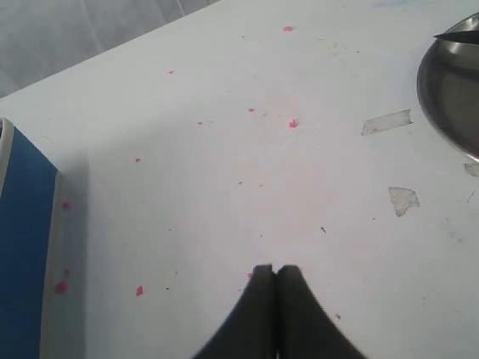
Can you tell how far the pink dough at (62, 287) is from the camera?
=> 14.9 in
